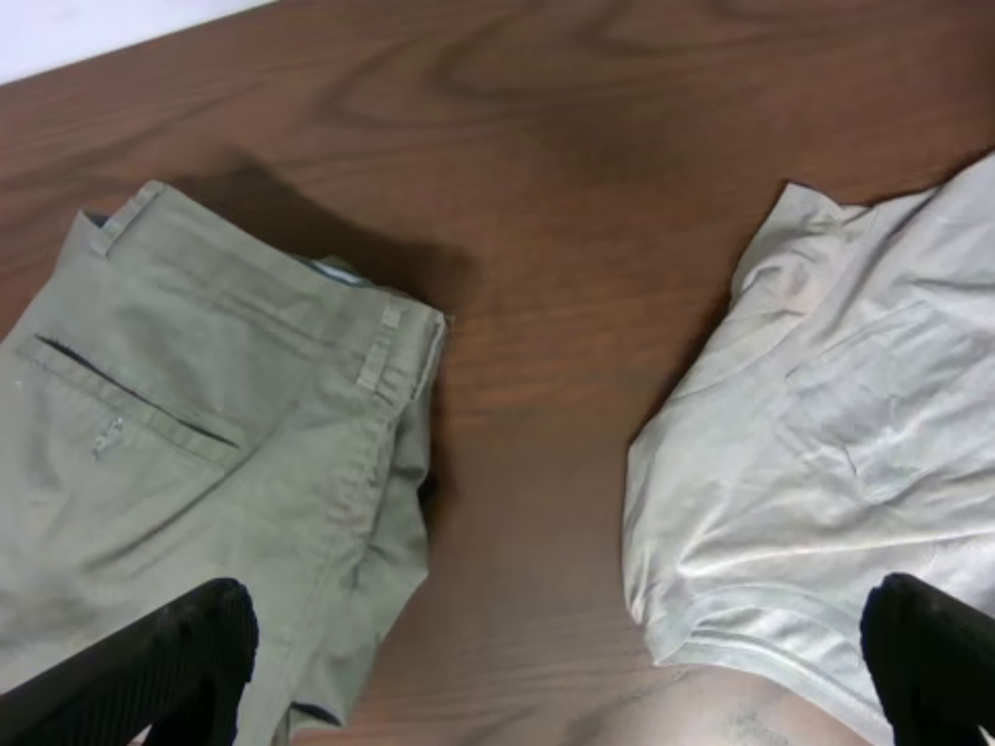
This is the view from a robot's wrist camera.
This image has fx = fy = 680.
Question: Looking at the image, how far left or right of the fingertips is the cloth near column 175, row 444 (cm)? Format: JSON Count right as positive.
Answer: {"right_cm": -19}

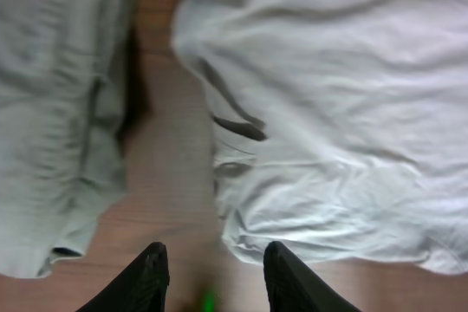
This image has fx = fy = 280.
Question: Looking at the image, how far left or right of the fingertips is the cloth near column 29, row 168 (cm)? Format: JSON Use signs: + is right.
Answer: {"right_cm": -11}

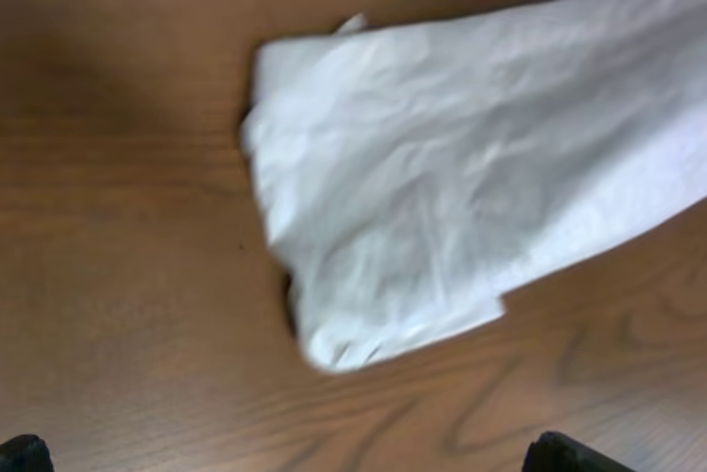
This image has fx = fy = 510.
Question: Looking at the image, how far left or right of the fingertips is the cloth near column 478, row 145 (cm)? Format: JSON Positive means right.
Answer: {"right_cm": 16}

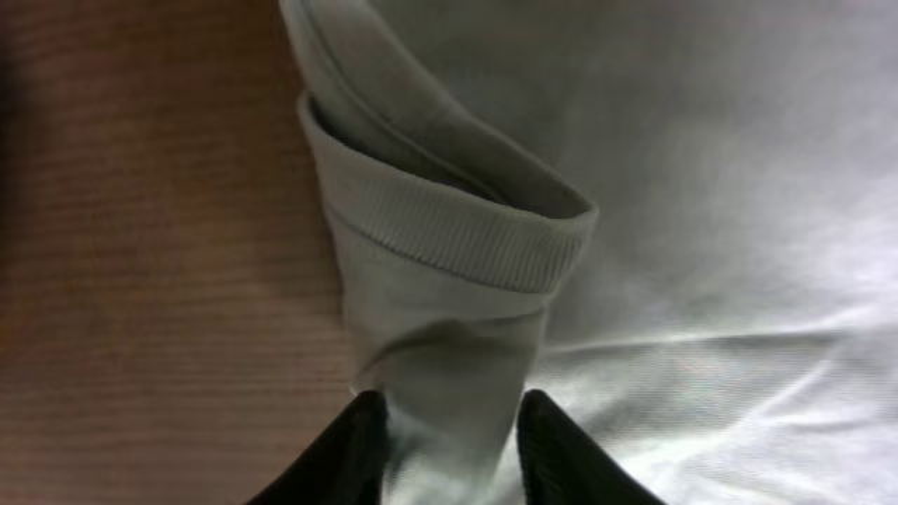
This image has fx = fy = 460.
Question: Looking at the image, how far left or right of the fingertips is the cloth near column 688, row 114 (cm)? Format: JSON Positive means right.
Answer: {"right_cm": 4}

